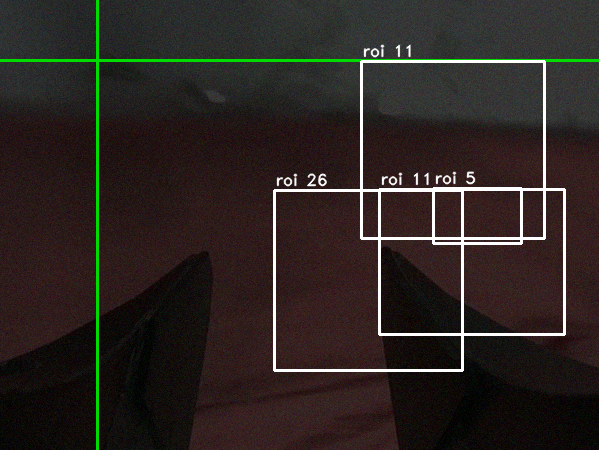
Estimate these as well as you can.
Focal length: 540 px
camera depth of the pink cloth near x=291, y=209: 18cm
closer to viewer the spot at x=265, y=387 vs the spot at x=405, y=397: The spot at x=405, y=397
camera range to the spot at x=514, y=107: 18cm
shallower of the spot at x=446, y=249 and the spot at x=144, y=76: The spot at x=144, y=76
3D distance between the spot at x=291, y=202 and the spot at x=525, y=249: 12cm
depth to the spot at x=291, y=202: 18cm
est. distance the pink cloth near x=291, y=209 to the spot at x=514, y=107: 8cm
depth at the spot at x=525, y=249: 24cm
